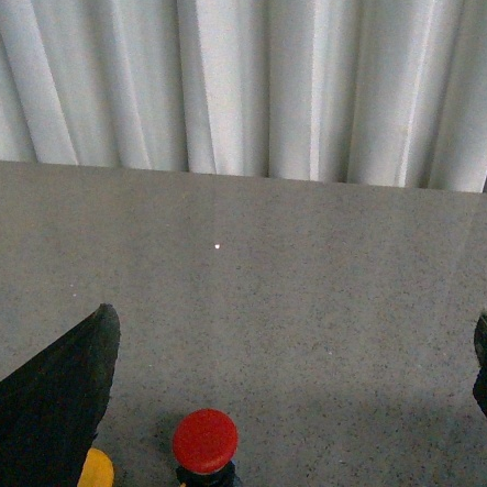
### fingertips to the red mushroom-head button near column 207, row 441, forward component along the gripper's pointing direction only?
7.9cm

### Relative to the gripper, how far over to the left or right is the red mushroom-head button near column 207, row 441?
3.5cm left

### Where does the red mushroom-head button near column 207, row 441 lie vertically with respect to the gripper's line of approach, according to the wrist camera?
16.2cm down

